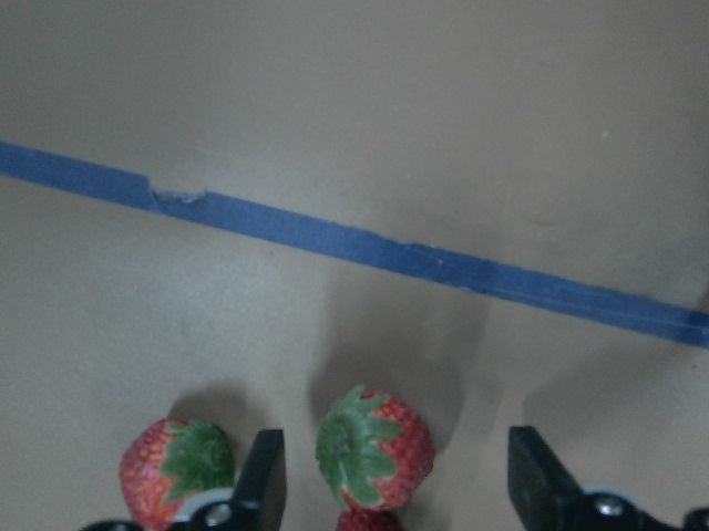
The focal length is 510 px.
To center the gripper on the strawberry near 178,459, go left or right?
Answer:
Left.
